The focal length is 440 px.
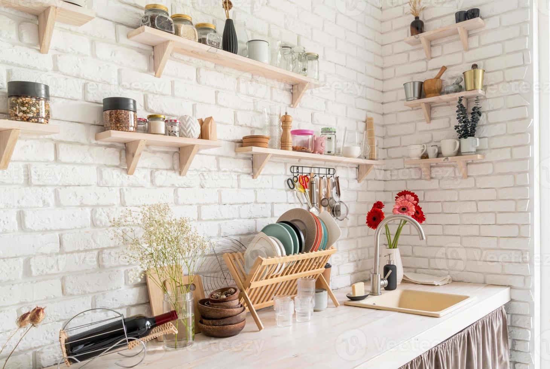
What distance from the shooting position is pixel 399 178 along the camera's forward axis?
2953 mm

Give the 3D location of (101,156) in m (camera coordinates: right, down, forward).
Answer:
(-0.62, -0.10, 1.55)

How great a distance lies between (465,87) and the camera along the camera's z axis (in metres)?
2.57

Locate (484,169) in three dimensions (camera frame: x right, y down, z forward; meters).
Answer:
(1.24, -0.09, 2.59)

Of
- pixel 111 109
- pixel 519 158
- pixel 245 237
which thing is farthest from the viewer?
pixel 519 158

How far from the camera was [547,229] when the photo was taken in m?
2.46

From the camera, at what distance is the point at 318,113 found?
99.0 inches

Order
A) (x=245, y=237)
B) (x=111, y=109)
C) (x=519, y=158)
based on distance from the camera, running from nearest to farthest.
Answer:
(x=111, y=109) → (x=245, y=237) → (x=519, y=158)

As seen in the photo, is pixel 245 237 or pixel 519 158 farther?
pixel 519 158

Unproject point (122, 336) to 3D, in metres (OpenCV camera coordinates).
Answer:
(-0.48, 0.47, 1.37)

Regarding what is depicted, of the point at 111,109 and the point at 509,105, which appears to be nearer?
the point at 111,109

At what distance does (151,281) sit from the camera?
1648mm

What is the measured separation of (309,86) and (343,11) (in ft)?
2.46

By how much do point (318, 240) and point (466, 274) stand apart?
1.20 m

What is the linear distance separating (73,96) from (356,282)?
6.47 feet

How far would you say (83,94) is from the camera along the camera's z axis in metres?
1.52

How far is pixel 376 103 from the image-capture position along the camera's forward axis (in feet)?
9.84

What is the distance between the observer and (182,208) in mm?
1801

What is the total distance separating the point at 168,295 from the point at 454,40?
2301mm

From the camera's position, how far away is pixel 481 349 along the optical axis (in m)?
2.14

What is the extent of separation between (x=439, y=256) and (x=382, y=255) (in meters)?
0.36

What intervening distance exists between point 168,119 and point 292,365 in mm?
1014

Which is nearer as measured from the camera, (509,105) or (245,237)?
(245,237)
